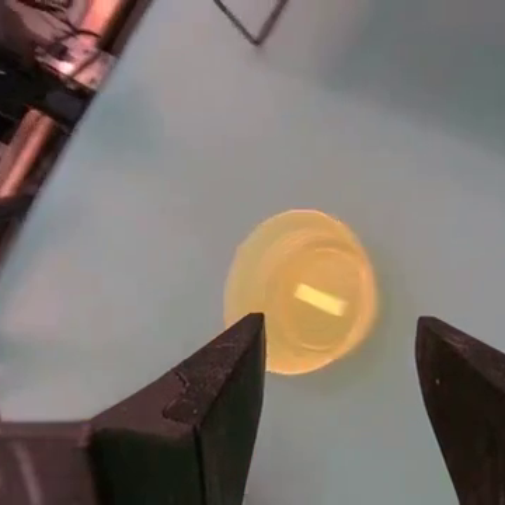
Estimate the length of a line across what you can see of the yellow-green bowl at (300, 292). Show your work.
Actual span: about 12.0 cm
Edge pixels: (248, 234), (354, 347)
Span in the image = sqrt((354 - 248)^2 + (347 - 234)^2) = 155 px
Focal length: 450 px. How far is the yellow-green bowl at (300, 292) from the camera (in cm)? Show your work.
Distance from the camera = focal length * actual span / span in the image = 450 * 12.0 / 155 = 34.8 cm
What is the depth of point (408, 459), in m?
0.303
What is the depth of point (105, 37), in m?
0.656
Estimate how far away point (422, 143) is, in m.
0.363
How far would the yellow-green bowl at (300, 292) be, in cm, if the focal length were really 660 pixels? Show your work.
Distance from the camera = focal length * actual span / span in the image = 660 * 12.0 / 155 = 51.1 cm
